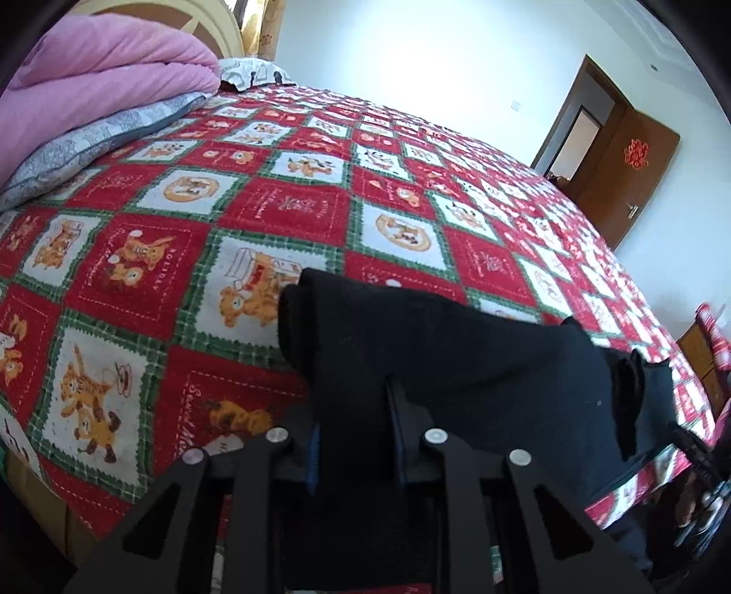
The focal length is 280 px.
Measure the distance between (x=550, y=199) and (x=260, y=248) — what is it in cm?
107.7

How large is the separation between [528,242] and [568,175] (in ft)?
14.950

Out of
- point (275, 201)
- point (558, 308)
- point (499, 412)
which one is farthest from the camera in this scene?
point (558, 308)

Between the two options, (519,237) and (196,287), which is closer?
(196,287)

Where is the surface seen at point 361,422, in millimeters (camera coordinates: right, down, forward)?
(1, 40, 96)

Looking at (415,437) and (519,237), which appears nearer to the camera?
(415,437)

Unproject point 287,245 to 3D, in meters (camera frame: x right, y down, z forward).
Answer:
(-0.048, -0.046, 0.184)

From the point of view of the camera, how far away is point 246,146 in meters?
0.281

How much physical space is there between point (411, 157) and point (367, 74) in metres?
1.899

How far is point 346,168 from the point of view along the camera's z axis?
0.294 m

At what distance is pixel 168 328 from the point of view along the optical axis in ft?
0.420

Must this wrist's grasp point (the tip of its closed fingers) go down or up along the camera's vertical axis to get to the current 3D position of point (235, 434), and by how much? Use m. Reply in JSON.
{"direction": "down", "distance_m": 0.023}

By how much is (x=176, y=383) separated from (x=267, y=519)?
10.0 cm

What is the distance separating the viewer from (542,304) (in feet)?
0.793

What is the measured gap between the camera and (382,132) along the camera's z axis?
0.516 metres

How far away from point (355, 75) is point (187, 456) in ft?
7.844

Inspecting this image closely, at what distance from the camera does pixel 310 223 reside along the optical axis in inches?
8.11

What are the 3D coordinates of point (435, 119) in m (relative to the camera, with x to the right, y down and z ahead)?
(0.644, -1.591, 1.843)

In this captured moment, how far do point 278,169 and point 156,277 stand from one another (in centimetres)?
17.8

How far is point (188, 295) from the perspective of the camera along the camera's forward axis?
14.2 centimetres

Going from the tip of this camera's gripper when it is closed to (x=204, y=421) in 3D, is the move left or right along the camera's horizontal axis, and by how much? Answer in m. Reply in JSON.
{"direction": "left", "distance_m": 0.072}

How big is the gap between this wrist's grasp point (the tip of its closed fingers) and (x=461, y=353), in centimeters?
5.6

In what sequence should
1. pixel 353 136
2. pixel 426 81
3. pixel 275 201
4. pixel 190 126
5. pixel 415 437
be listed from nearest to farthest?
pixel 415 437 → pixel 275 201 → pixel 190 126 → pixel 353 136 → pixel 426 81

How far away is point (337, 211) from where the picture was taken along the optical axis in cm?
22.7

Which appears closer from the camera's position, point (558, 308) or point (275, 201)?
point (275, 201)

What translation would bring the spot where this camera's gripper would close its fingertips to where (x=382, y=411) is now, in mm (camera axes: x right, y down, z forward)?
(10, 3, -30)

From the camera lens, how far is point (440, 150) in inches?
23.23
